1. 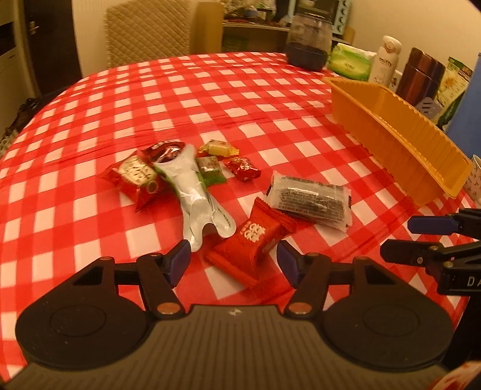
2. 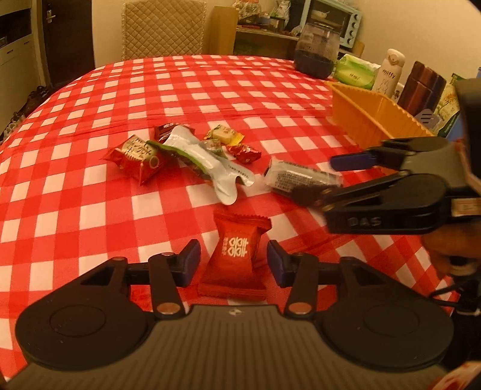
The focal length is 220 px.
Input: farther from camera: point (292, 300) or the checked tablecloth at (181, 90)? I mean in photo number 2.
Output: the checked tablecloth at (181, 90)
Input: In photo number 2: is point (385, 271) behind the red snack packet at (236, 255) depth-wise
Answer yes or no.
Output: yes
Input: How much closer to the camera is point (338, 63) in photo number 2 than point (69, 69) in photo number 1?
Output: 1054 millimetres
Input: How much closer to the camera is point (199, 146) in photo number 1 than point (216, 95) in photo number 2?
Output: 103 millimetres
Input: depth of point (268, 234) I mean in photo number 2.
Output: 194 millimetres
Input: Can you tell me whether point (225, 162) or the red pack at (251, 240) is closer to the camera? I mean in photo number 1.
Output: the red pack at (251, 240)
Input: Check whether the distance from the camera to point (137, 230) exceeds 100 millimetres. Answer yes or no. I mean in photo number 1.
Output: yes
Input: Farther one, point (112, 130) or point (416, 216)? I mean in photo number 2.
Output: point (112, 130)
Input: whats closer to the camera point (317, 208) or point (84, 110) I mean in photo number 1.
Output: point (317, 208)
